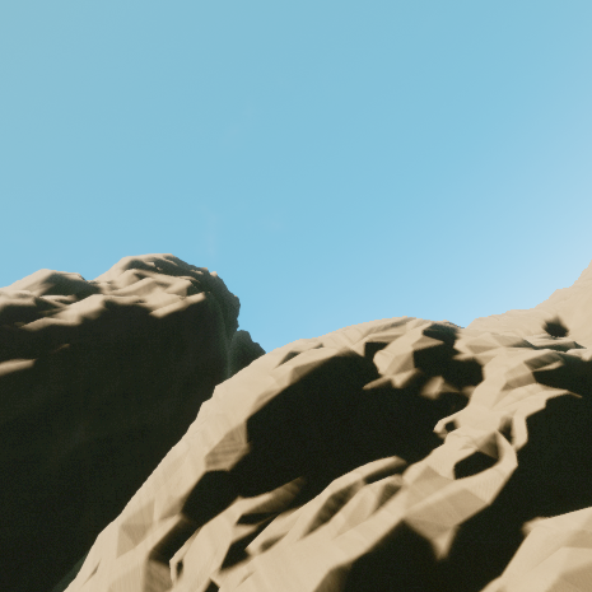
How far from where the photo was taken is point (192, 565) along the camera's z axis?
10.0 m

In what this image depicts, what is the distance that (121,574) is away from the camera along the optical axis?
1092 cm

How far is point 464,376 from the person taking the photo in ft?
49.1

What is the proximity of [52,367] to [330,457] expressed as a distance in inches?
781

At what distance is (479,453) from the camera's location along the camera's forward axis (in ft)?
37.3

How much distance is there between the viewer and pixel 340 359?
1547cm

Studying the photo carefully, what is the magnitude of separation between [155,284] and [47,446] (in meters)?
15.9

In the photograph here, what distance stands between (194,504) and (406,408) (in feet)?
24.9

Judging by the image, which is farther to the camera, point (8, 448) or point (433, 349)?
point (8, 448)

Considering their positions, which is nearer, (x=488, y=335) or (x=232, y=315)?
(x=488, y=335)

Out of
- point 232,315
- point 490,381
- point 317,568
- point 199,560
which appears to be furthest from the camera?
point 232,315

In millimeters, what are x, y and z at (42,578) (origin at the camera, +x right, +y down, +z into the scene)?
(-11796, 13286, 19052)

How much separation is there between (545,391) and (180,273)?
38.4 meters

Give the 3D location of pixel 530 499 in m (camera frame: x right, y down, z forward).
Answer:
(6.48, 5.66, 10.76)

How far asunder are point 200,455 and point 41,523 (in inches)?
604

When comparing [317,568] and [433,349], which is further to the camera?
[433,349]

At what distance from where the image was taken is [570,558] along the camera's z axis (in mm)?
8764

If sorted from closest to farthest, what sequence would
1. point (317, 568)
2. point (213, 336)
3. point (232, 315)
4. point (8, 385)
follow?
1. point (317, 568)
2. point (8, 385)
3. point (213, 336)
4. point (232, 315)

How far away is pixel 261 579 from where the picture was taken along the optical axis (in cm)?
904

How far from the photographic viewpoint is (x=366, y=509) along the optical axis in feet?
33.1

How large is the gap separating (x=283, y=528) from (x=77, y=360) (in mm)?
20401

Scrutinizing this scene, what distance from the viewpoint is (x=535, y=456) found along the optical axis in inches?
448

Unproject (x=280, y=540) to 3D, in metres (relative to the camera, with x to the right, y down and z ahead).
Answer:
(-0.36, 6.10, 9.89)
